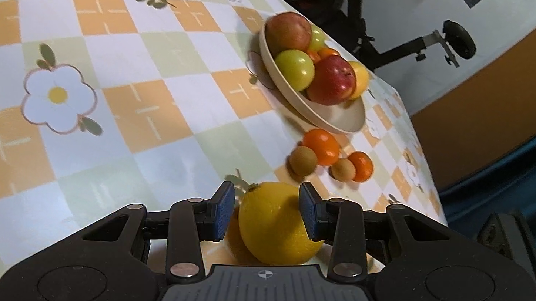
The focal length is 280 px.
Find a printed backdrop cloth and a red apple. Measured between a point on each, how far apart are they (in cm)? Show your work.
Printed backdrop cloth: pixel (122, 84), depth: about 18.9 cm
Red apple: pixel (332, 85), depth: about 31.3 cm
Offset in the image plane: about 18.6 cm
Depth offset = 31.3 - 18.9 = 12.4 cm
Straight-line distance = sqrt(offset in the image plane^2 + depth offset^2) = sqrt(18.6^2 + 12.4^2) = 22.4 cm
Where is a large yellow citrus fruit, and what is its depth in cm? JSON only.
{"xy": [270, 221], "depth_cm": 14.8}
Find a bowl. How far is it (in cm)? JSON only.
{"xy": [346, 117], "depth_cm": 38.5}
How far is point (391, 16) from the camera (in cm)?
138.9
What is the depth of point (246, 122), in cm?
25.8
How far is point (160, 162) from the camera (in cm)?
18.0
